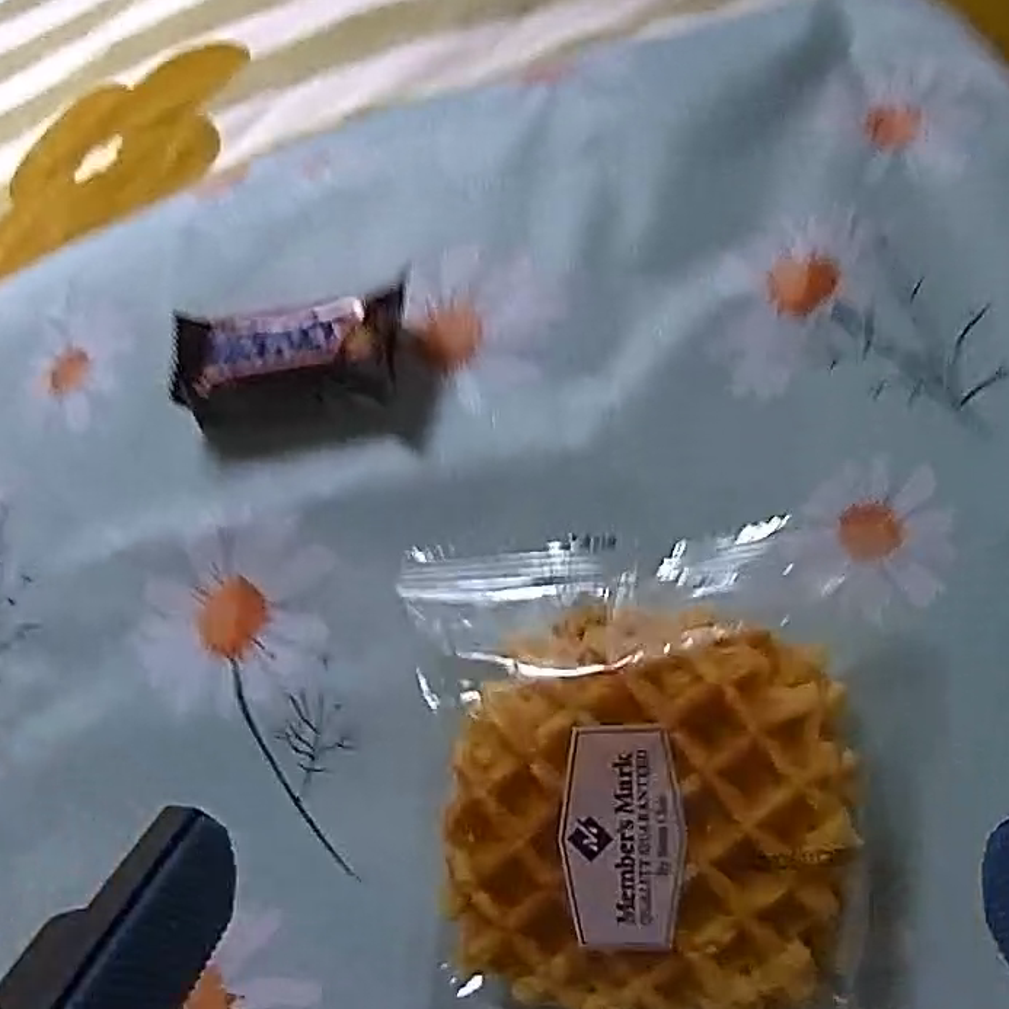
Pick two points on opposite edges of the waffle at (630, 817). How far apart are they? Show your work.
True size ≈ 7.7 cm
Edges: (444, 813), (852, 822)
Apparent size = √((852 - 444)² + (822 - 813)²) = 408 px
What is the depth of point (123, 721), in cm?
21.0
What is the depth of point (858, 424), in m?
0.20
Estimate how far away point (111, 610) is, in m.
0.22
